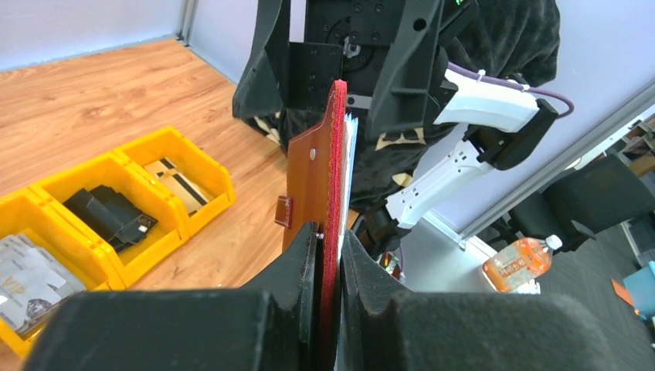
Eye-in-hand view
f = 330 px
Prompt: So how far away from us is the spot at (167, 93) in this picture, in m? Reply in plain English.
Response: Relative to the camera, the spot at (167, 93) sits at a depth of 0.780 metres.

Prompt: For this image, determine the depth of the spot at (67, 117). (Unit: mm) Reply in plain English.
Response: The spot at (67, 117) has a depth from the camera of 614 millimetres.

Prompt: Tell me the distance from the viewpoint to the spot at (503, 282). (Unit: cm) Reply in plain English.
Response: The range from the camera to the spot at (503, 282) is 86.6 centimetres.

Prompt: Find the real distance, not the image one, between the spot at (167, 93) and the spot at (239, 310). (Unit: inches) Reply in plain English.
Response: A straight line from the spot at (167, 93) to the spot at (239, 310) would be 34.3 inches long.

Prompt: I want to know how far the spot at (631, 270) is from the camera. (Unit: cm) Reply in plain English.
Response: From the lens, the spot at (631, 270) is about 365.6 centimetres away.

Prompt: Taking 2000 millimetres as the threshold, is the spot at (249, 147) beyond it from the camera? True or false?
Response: False.

